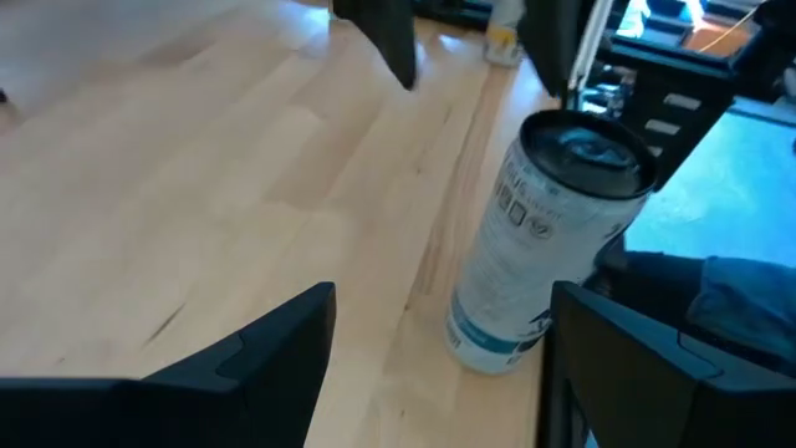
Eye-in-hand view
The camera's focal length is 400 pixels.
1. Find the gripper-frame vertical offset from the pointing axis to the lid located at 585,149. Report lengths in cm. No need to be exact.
Go 3 centimetres up.
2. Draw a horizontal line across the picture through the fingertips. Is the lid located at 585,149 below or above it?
In the picture, the lid located at 585,149 is above the fingertips.
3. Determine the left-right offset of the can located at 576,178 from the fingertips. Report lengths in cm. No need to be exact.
I'd say 6 centimetres to the right.
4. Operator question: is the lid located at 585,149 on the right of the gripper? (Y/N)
Y
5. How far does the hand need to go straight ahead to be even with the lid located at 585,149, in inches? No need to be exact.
About 3 inches along the axis.
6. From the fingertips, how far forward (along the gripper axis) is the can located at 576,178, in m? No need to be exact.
Close to 0.06 metres.
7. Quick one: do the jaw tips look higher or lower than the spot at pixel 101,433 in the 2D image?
In the 2D image, the jaw tips appear higher than the spot at pixel 101,433.
